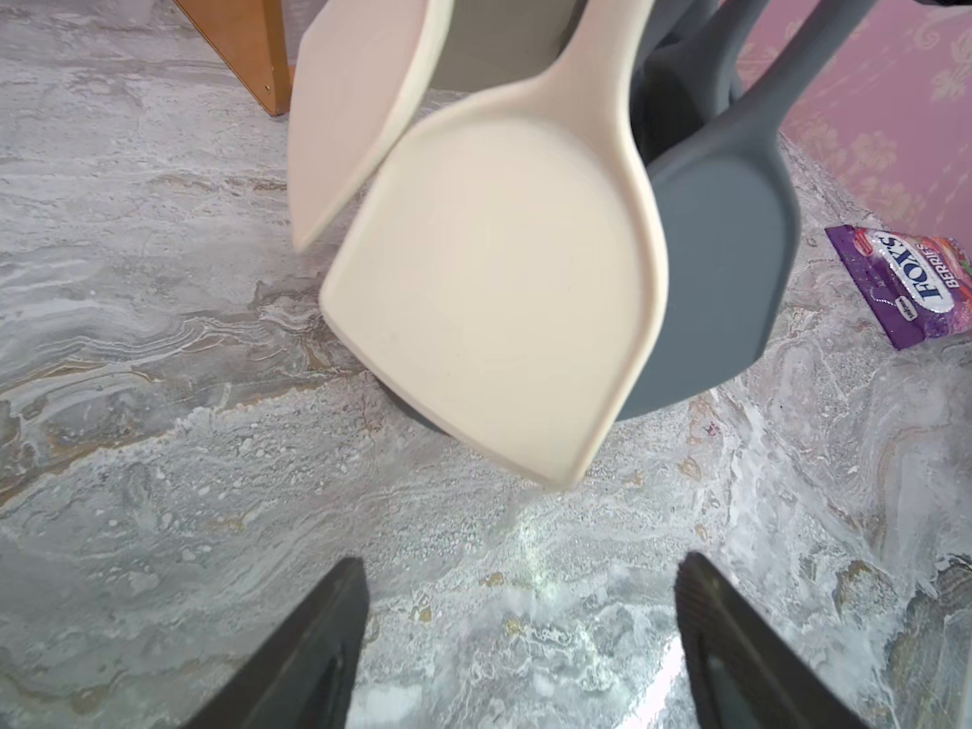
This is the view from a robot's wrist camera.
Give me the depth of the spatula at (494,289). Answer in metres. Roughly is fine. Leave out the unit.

0.12

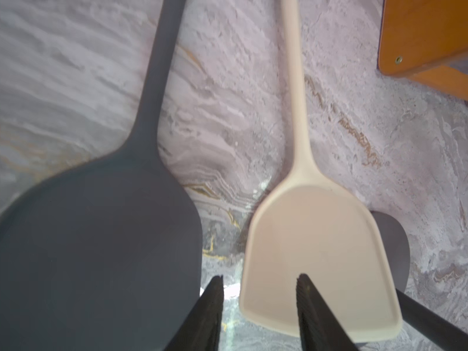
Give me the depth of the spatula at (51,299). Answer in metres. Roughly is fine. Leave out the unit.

0.11

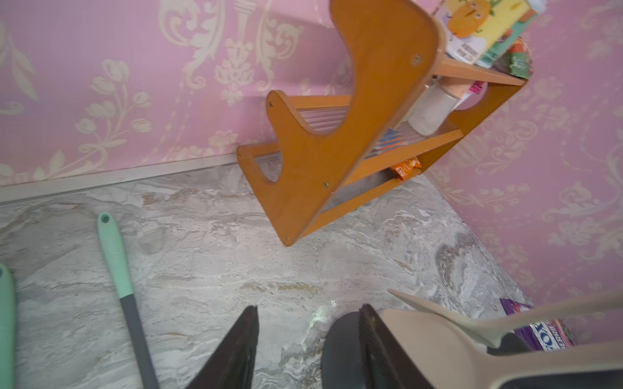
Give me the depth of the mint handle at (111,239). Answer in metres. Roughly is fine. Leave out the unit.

0.26

